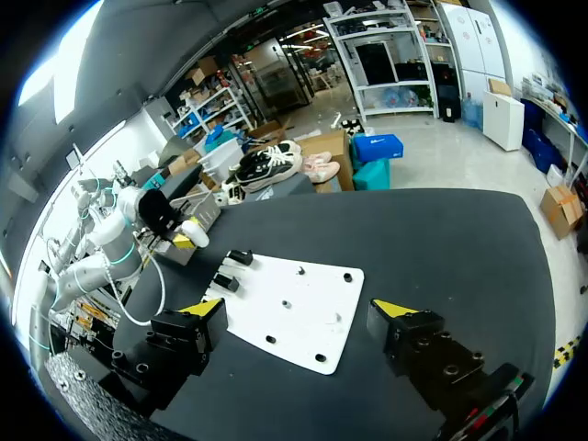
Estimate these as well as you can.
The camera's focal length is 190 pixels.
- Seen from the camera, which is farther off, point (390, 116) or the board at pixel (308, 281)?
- point (390, 116)
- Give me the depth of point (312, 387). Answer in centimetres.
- about 19.1cm
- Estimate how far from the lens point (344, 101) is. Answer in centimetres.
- about 349.5cm
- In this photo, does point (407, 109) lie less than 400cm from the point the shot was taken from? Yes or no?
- yes
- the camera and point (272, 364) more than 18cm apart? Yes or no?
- yes
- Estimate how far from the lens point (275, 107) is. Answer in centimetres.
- about 370.8cm
